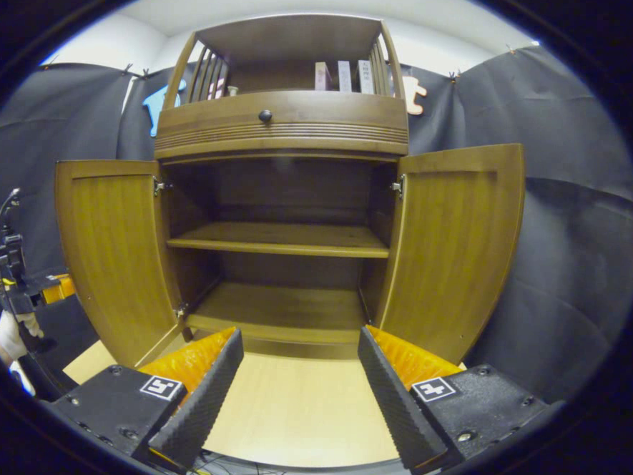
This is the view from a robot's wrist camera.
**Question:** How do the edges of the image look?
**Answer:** The corners are dark, with a curved fisheye distortion.

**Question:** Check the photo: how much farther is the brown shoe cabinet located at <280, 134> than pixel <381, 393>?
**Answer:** Around 0.313 m.

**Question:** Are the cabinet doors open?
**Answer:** Yes, both are open.

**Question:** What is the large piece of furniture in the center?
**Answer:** a brown wooden cabinet

